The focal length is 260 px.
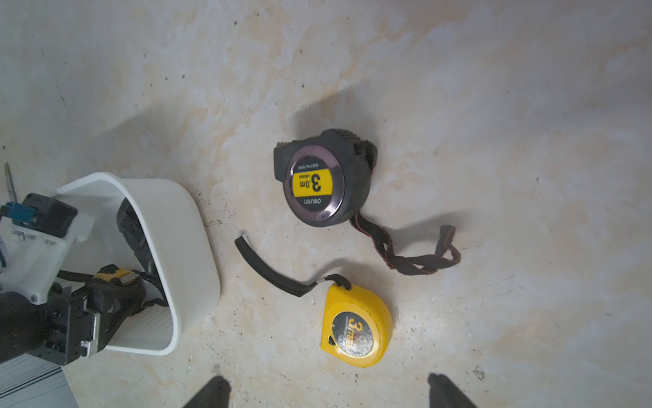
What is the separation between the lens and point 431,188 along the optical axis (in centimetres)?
18.2

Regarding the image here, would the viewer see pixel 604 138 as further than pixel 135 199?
No

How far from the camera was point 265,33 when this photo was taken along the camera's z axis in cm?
21.5

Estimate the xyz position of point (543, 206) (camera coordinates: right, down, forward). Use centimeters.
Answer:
(13.0, 0.2, 15.6)

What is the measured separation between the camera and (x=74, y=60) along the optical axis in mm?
322

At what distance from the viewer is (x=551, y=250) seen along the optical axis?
158 millimetres

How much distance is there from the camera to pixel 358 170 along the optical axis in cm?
17.0

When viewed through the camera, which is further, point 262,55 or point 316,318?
point 316,318

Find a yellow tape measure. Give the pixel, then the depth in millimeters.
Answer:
(356, 330), 195 millimeters

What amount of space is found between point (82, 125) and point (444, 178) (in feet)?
1.375

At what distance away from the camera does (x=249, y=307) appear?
0.910 feet

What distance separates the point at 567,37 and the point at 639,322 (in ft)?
0.505

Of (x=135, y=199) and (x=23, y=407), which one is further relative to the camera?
(x=23, y=407)

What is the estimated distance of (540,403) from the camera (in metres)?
0.172

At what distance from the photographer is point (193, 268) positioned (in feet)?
0.819

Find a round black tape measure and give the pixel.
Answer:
[320, 179]

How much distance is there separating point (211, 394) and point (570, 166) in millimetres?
201

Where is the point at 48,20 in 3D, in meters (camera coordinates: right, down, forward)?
(-0.316, -0.192, 0.328)

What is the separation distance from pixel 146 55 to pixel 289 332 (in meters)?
0.289
